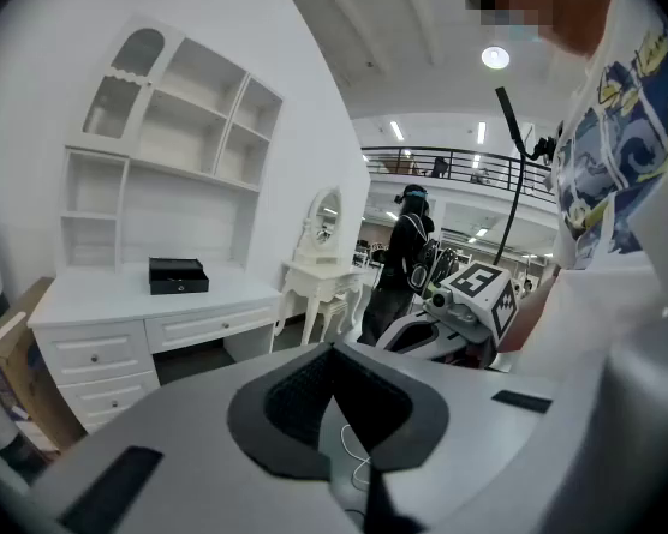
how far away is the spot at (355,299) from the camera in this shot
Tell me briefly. Approximately 7.0 ft.
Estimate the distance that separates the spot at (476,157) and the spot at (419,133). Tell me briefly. Estimated: 5.1 ft.
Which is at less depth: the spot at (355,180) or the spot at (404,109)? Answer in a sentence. I'd say the spot at (355,180).
